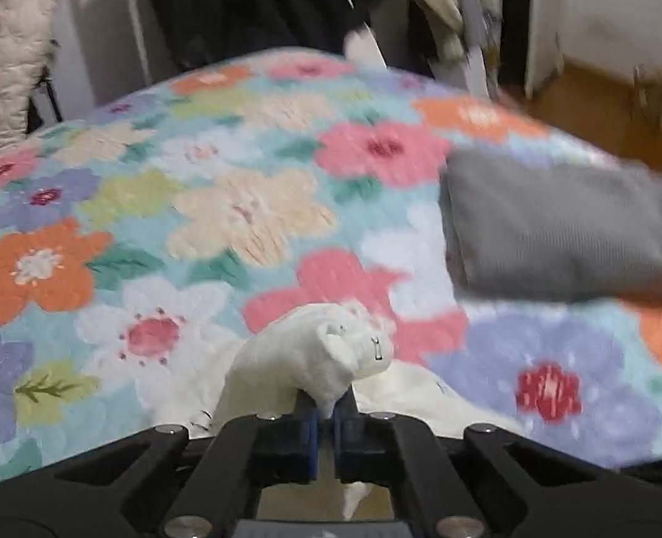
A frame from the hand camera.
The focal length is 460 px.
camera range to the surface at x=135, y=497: 0.066 meters
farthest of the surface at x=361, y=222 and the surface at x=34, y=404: The surface at x=361, y=222
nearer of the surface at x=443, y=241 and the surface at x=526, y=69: The surface at x=443, y=241
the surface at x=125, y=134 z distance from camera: 0.656 meters
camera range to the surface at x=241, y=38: 1.142 meters
